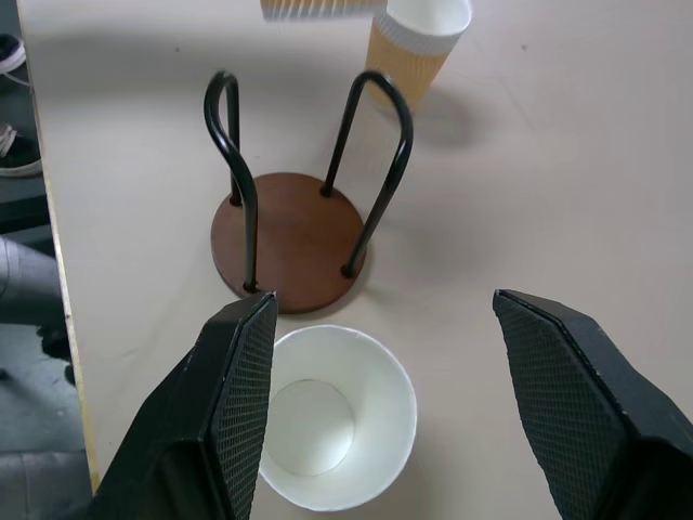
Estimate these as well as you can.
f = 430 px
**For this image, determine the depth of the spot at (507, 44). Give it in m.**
0.448m

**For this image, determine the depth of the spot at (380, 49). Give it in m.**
0.326m

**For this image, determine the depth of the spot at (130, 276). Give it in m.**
0.268m

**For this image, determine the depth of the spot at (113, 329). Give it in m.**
0.253m

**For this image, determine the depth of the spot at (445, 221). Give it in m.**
0.334m

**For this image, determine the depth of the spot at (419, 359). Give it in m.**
0.282m

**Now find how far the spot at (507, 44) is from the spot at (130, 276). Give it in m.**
0.430m

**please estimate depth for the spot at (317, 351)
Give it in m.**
0.214m

